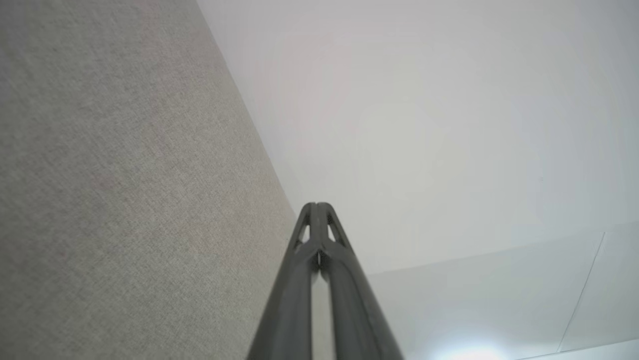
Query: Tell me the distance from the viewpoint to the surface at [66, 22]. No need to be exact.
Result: 15 cm.
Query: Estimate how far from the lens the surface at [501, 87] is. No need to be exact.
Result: 48 cm.
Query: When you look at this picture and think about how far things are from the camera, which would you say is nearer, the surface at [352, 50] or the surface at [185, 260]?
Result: The surface at [185, 260].
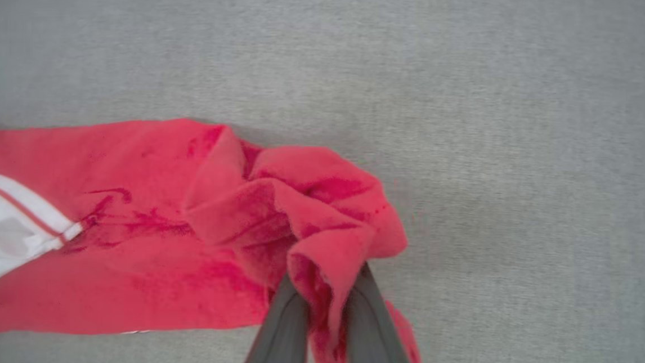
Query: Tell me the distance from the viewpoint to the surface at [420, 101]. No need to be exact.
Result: 19 cm.
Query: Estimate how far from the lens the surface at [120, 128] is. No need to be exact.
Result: 19 cm.
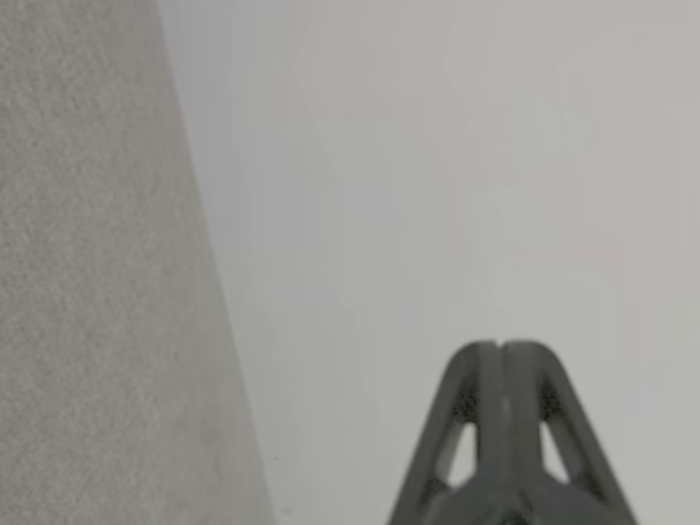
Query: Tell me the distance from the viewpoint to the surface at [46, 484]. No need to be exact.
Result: 26 cm.
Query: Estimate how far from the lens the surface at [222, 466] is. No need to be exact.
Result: 39 cm.
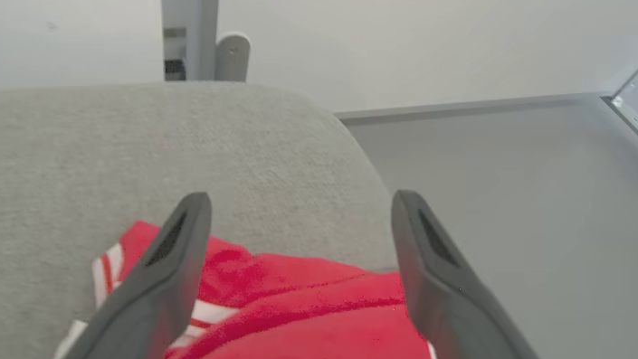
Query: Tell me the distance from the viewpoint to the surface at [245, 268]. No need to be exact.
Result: 26 cm.
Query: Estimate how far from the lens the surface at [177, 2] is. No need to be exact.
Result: 49 cm.
